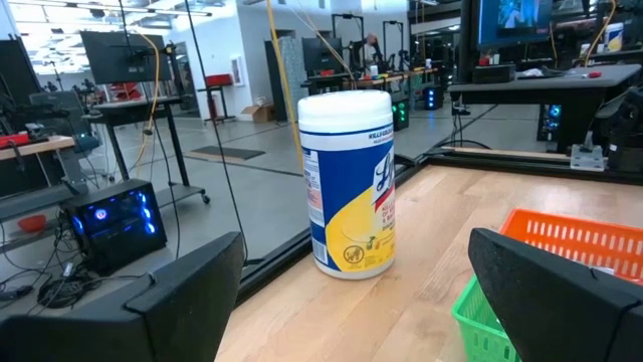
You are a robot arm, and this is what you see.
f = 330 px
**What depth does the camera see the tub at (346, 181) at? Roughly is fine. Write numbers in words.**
thirty-three centimetres

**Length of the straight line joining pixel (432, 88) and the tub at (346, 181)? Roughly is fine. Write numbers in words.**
four hundred sixty-six centimetres

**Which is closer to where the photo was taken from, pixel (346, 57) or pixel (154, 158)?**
pixel (154, 158)

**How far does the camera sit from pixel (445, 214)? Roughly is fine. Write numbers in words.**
fifty-three centimetres

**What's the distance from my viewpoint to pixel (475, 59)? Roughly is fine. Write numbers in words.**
one hundred two centimetres

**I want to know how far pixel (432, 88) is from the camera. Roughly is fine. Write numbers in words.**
four hundred fifty-four centimetres

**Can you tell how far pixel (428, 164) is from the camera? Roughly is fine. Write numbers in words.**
seventy-eight centimetres

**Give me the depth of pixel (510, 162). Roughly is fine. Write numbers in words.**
seventy centimetres

